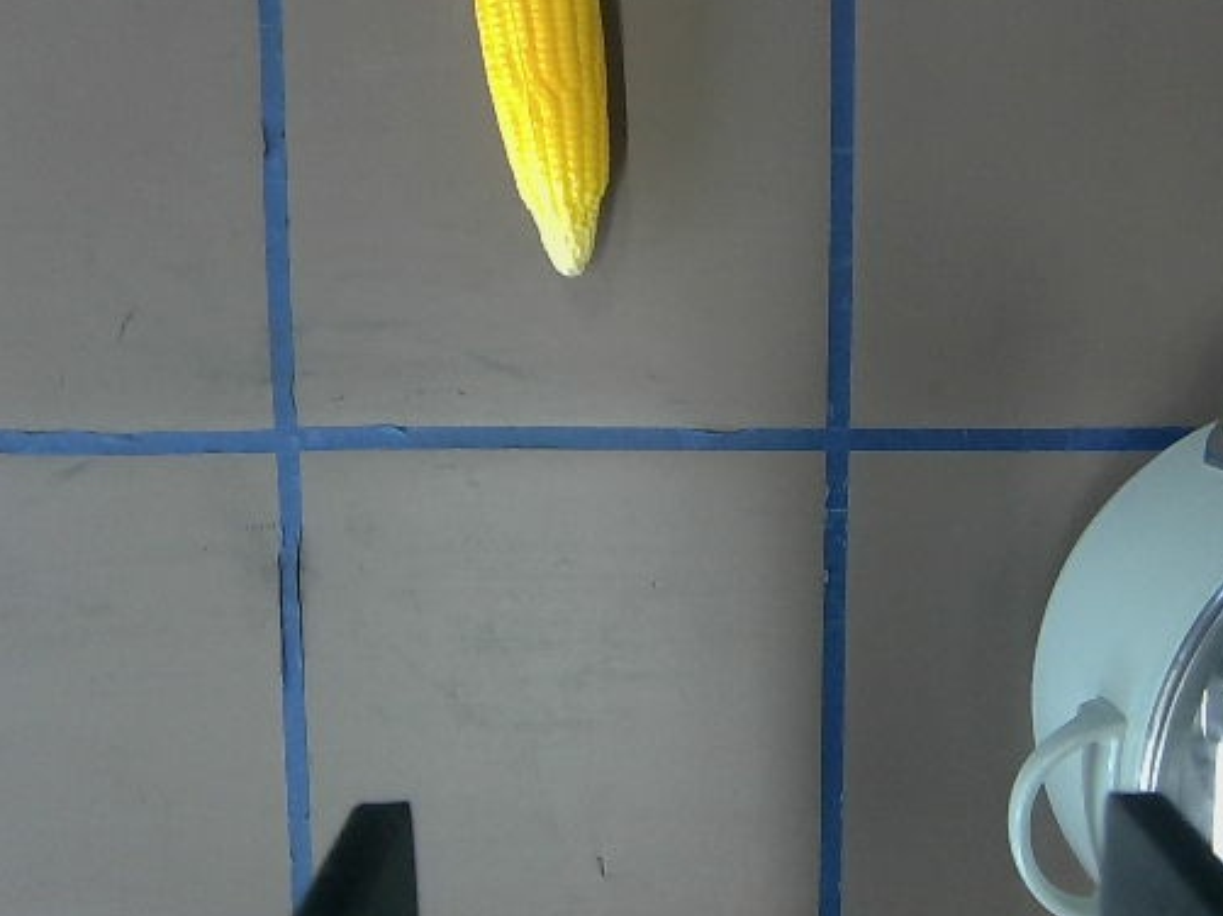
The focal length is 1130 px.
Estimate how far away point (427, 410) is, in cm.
49.3
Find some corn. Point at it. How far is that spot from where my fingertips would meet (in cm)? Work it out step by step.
Where the fingertips would meet: pixel (749, 822), depth ~ 16.0 cm
Corn: pixel (537, 37), depth ~ 43.2 cm
Forward = object depth - fingertip depth = 43.2 - 16.0 = 27.2 cm
Right of the fingertips ~ -6.1 cm
Down from the fingertips ~ -20.2 cm
Total distance = sqrt(forward**2 + right**2 + down**2) = sqrt(27.2**2 + (-6.1)**2 + (-20.2)**2) = 34.4 cm
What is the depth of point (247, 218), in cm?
48.8
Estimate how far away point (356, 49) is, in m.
0.479
